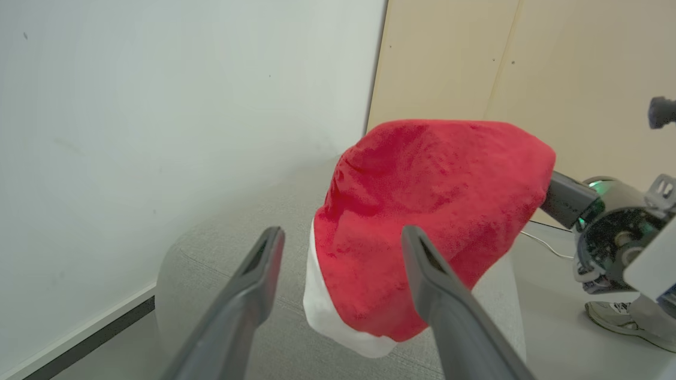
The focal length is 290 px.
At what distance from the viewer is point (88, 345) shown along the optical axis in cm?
56.5

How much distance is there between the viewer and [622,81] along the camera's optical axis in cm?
106.2

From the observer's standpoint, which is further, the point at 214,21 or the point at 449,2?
the point at 449,2

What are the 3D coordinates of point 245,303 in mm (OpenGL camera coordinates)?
(-24, -30, -75)

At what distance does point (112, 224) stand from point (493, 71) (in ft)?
4.568

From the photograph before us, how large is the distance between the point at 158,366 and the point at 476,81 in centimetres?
144.7

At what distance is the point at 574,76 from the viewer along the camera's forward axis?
1.120 m

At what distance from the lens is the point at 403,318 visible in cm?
17.4

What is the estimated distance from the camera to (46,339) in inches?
19.37

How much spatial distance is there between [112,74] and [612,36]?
1518 mm

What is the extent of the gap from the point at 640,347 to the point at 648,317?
0.298 feet

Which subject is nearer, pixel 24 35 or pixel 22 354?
pixel 24 35

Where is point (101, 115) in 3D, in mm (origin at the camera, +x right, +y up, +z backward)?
(-419, 134, -510)

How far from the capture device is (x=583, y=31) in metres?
1.069

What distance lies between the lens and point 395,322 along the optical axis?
17.6 centimetres

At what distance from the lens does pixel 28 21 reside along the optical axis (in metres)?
0.391

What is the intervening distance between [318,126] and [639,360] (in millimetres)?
1269

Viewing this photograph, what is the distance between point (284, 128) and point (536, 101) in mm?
1015

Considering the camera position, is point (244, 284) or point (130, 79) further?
point (130, 79)

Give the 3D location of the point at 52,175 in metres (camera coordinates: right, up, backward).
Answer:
(-0.471, 0.026, -0.460)

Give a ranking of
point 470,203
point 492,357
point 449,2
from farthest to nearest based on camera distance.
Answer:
point 449,2 → point 470,203 → point 492,357

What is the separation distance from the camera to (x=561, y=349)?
75.3 centimetres

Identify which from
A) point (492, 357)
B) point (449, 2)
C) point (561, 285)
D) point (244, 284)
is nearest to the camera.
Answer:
point (492, 357)
